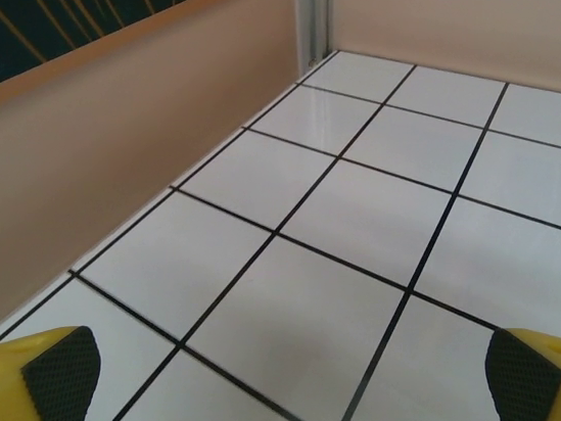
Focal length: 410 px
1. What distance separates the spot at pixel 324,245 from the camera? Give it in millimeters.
283 millimeters
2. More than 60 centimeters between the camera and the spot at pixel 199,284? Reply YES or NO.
NO
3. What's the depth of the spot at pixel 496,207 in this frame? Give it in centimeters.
29.5 centimeters
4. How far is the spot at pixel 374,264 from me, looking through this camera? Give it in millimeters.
268 millimeters
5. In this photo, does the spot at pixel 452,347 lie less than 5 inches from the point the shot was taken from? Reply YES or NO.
NO
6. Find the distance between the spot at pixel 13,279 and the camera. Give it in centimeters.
29.4 centimeters
